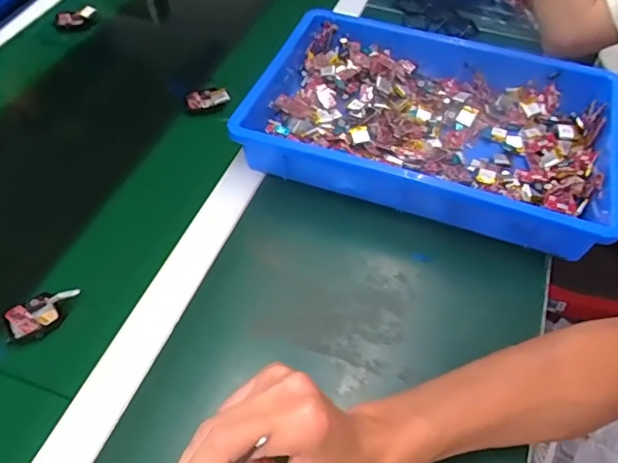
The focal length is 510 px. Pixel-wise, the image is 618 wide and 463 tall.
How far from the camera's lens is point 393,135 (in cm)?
55.0

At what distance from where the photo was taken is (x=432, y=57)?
614 millimetres

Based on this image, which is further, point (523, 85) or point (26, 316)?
point (523, 85)

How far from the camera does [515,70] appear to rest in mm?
585

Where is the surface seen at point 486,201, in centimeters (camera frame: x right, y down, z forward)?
(15.8, -2.6, 45.2)

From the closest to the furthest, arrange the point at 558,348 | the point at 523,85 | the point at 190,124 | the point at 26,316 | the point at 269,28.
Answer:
the point at 558,348
the point at 26,316
the point at 523,85
the point at 190,124
the point at 269,28

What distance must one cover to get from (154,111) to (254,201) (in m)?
0.84

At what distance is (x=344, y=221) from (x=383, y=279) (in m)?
0.08

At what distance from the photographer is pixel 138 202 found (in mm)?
772

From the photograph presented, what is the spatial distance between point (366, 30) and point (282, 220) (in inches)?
10.95

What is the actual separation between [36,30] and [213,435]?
2.235 ft

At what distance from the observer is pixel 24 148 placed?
1.20 metres

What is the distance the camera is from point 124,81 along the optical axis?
120.5 cm

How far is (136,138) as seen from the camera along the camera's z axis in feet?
4.09

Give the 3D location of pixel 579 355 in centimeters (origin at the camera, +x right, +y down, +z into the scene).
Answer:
(19.6, 9.0, 37.0)

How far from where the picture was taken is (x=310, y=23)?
25.00 inches

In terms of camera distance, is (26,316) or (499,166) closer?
(26,316)

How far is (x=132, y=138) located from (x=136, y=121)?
0.140ft

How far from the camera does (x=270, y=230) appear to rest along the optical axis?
0.49 meters

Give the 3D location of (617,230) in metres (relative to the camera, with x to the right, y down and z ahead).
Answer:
(0.262, -0.001, 0.433)

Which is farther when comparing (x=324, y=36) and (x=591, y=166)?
(x=324, y=36)

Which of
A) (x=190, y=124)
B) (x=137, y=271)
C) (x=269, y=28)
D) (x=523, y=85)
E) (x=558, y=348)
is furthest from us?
(x=269, y=28)

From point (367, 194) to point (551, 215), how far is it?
0.17 m
